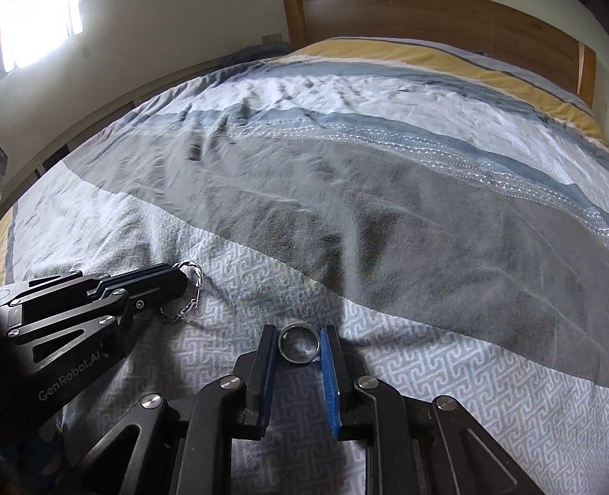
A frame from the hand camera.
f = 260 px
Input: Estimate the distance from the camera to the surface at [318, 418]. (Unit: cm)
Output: Approximately 8.2 cm.
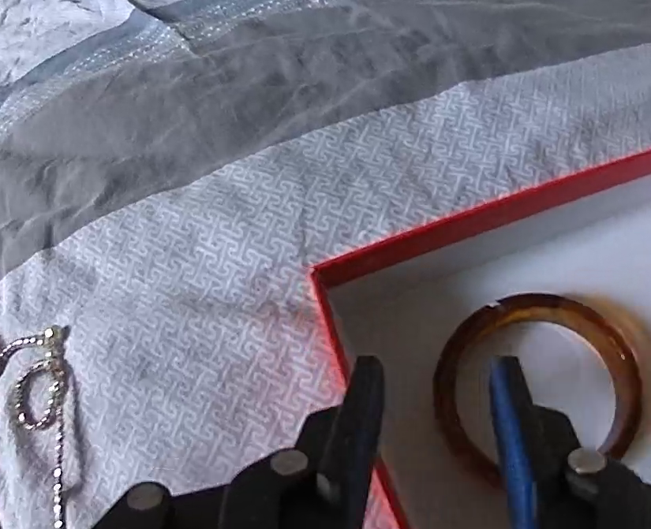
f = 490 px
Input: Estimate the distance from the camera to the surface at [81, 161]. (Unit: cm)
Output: Approximately 26.6 cm.
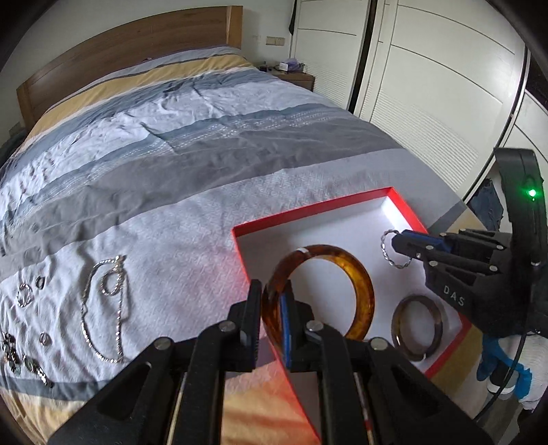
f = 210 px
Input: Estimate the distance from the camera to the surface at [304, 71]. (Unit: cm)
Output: Approximately 136.1 cm.
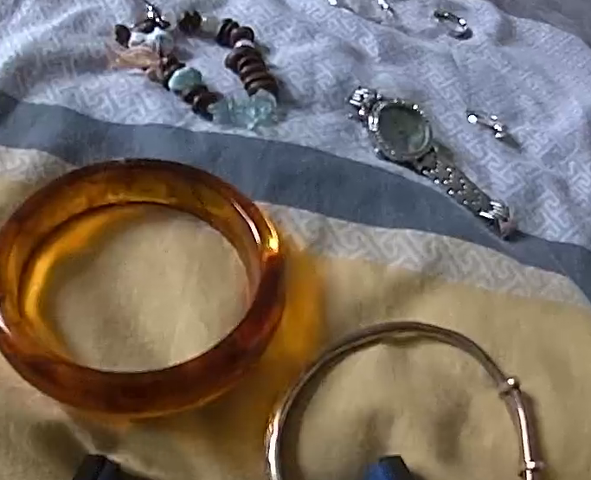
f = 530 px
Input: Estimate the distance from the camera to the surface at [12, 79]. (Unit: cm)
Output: Approximately 17.1 cm.
